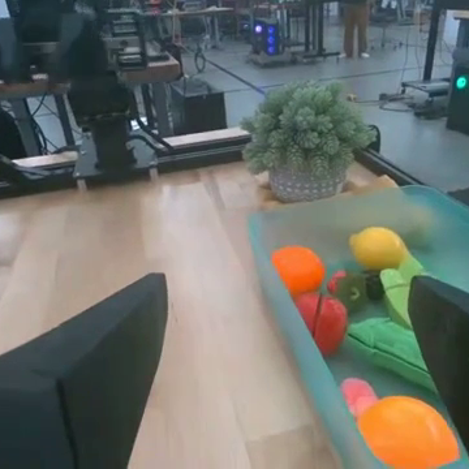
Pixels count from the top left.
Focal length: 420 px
Q1. Range to the orange fruit at pixel (298, 266) in millimeters? Number only.
A1. 366

Q2. Tell me the sideways offset of the orange fruit at pixel (298, 266) relative to the end effector. Measure in millimeters. Number only. Positive means left.
A2. -34

Q3. How far in front of the tool tip does the lemon sit along the gripper's axis, ignoring sideways offset in millimeters? Number only.
A3. 259

